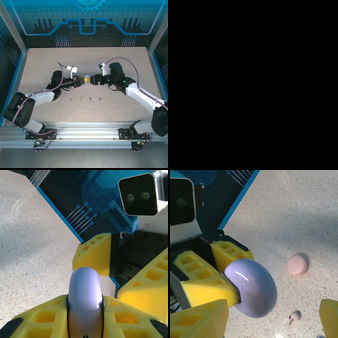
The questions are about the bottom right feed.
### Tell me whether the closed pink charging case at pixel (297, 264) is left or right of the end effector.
Right

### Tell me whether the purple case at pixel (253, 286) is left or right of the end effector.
Left

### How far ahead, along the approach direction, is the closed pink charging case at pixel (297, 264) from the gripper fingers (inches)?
7.7 inches

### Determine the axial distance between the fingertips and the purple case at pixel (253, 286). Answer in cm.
0.6 centimeters

